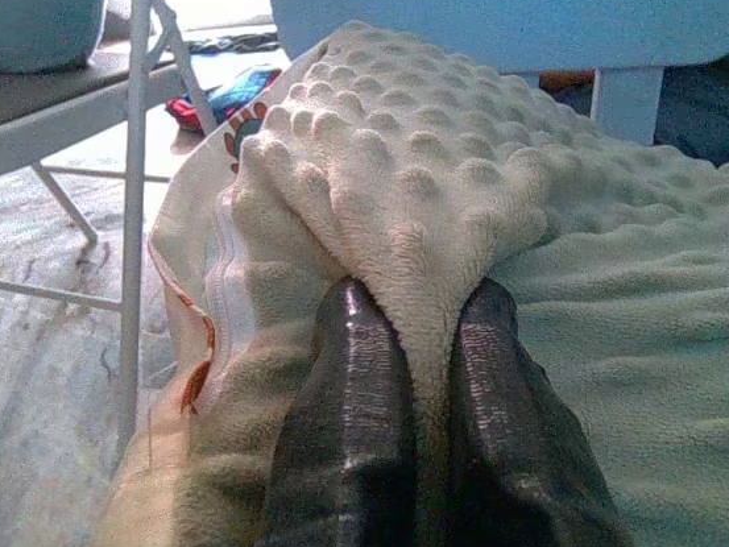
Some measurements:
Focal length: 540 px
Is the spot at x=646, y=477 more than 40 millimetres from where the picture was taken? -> Yes
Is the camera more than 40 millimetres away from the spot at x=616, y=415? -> Yes
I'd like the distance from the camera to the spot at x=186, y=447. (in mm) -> 85 millimetres
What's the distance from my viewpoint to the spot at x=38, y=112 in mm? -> 527 millimetres
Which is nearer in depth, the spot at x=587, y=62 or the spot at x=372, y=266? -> The spot at x=372, y=266
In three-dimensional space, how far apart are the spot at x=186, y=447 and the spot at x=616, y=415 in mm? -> 71 millimetres
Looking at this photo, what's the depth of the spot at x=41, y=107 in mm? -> 531 millimetres
